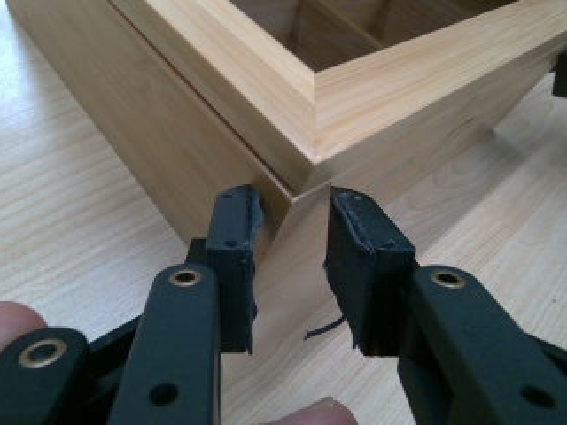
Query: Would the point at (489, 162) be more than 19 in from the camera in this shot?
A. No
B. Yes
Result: A
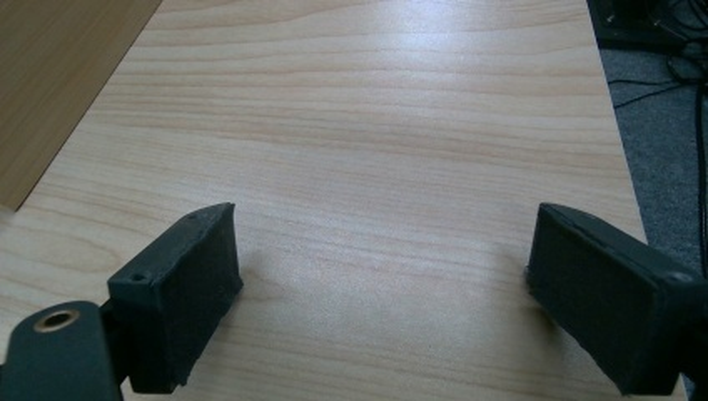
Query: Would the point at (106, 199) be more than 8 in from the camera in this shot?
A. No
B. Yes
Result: A
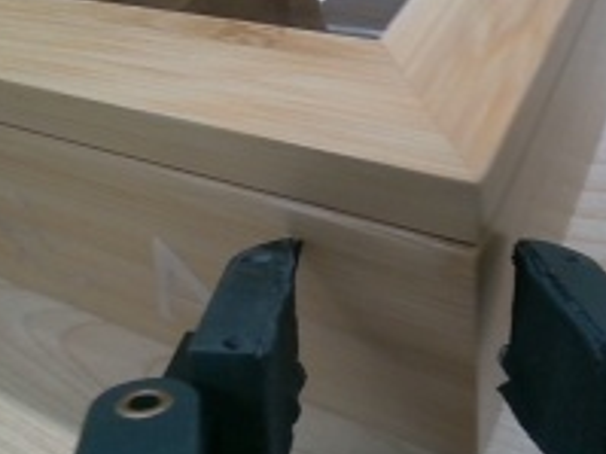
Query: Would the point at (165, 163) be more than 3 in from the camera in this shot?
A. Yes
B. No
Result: A
